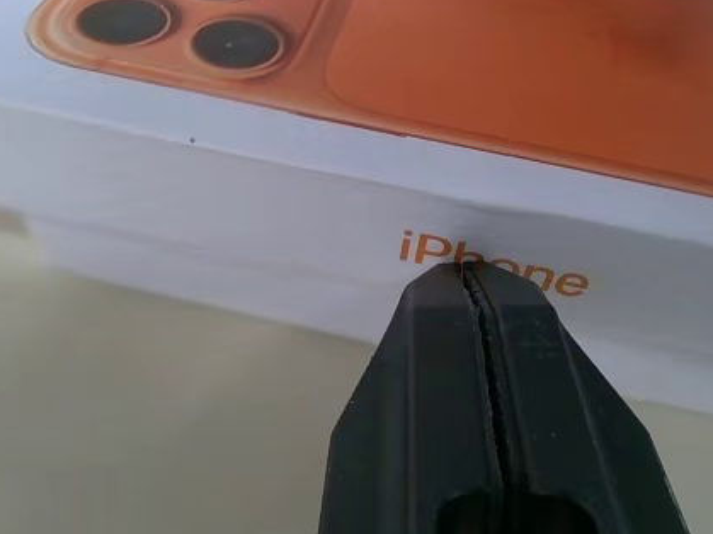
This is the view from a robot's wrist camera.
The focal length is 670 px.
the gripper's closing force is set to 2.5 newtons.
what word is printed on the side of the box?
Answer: iphone
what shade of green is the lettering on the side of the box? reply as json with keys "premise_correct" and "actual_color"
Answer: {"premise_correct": false, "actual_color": "orange"}
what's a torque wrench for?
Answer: it's for tightening a bolt or nut to a specific torque so it's neither too loose nor too tight.
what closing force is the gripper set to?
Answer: 2.5 newtons
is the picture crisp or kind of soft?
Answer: it's kind of soft and a bit blurry, with little fine detail.
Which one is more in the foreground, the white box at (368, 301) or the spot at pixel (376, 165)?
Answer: The spot at pixel (376, 165).
